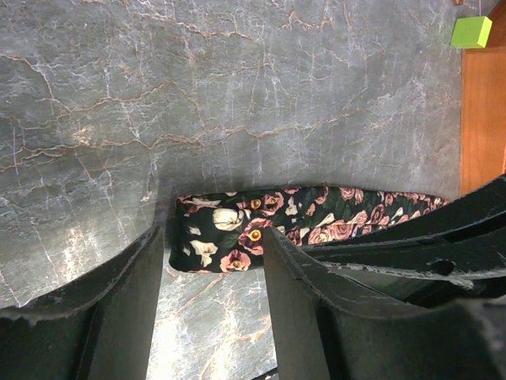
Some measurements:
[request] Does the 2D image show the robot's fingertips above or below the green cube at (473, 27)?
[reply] below
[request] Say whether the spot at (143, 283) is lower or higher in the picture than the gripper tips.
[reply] lower
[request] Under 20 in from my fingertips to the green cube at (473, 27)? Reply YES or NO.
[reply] YES
